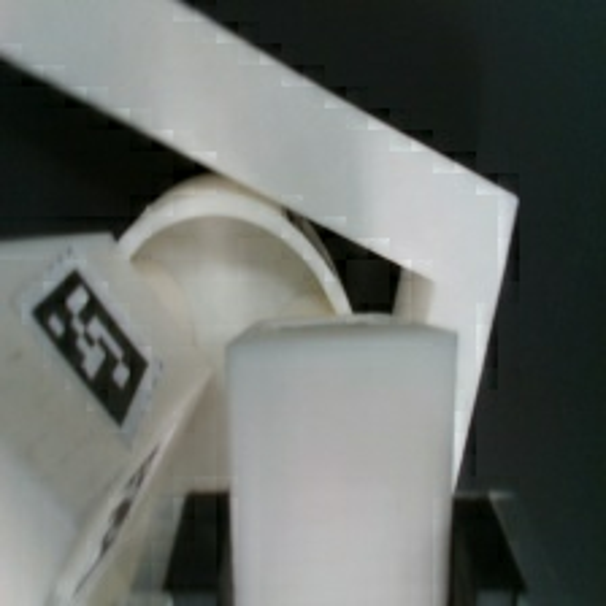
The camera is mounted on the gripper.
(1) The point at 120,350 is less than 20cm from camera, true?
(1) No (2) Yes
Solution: 2
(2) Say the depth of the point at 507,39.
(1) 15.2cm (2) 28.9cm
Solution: 1
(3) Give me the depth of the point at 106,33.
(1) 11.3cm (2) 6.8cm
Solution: 1
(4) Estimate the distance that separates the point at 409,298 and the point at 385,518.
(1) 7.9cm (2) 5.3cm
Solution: 1
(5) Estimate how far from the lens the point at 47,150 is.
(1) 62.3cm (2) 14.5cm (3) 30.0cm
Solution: 2
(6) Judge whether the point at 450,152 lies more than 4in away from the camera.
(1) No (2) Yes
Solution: 2
